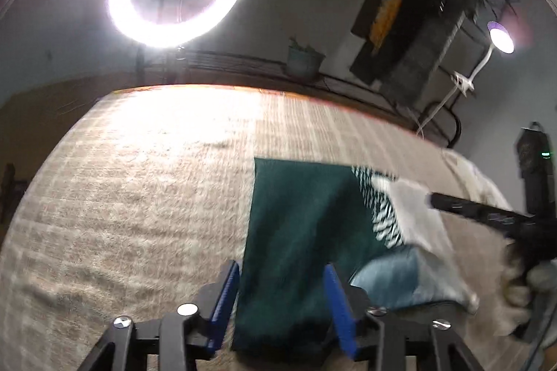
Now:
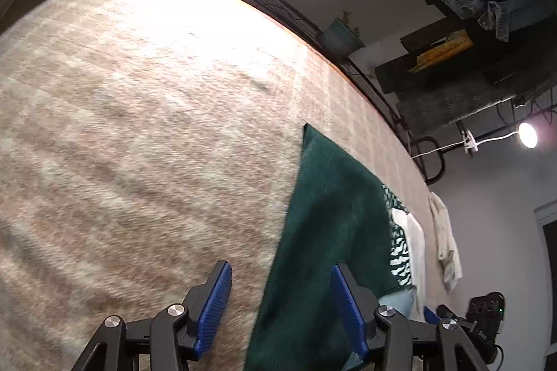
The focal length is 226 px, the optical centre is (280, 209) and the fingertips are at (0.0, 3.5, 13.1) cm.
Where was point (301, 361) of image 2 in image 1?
[283, 324]
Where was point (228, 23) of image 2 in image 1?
[187, 111]
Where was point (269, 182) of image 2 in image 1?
[237, 204]
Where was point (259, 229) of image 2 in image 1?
[233, 234]
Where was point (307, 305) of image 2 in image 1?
[279, 278]
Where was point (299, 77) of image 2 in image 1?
[252, 122]
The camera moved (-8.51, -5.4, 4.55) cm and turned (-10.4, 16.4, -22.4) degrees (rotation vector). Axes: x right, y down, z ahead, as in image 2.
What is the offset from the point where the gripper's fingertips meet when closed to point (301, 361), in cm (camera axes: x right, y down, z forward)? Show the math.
Match in image 1: (283, 324)
Lens distortion: noticeable, but triangulation still works here
Corrected for the turn = (283, 324) rotated by (10.4, -16.4, 22.4) degrees = (184, 263)
Disparity in x = 184 − 301 = -117 px
Pixels from centre = 184 − 280 = -96 px
Depth = (focal length × move right − pixels from centre × move ahead) ÷ disparity = (226 × (-8.51) − (-96) × 4.55) ÷ (-117) = (-1923.26 − (-436.8)) ÷ (-117) = -1486.46 ÷ (-117) = 12.7 cm
Right of the camera ≈ 1.4 cm
Down from the camera ≈ 10.4 cm
From the fingertips = (right, down, depth) − fingertips = (1.4, 10.4, 12.7) − (0.0, 3.5, 13.1) = (1.4, 6.9, -0.4) cm
Between the fingers? no
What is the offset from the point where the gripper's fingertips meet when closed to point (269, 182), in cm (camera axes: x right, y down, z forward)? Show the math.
Match in image 1: (237, 204)
Lens distortion: small
Corrected for the turn = (237, 204) rotated by (10.4, -16.4, 22.4) degrees = (178, 128)
Disparity in x = 178 − 269 = -91 px
Pixels from centre = 178 − 280 = -102 px
Depth = (focal length × move right − pixels from centre × move ahead) ÷ disparity = (226 × (-8.51) − (-102) × 4.55) ÷ (-91) = (-1923.26 − (-464.1)) ÷ (-91) = -1459.16 ÷ (-91) = 16.0 cm
Right of the camera = (x − centre x) × depth ÷ focal length = (269 − 280) × 16.0 ÷ 226 = -0.8 cm
Down from the camera = (y − centre y) × depth ÷ focal length = (182 − 209) × 16.0 ÷ 226 = -1.9 cm
From the fingertips = (right, down, depth) − fingertips = (-0.8, -1.9, 16.0) − (0.0, 3.5, 13.1) = (-0.8, -5.4, 2.9) cm
Between the fingers? no
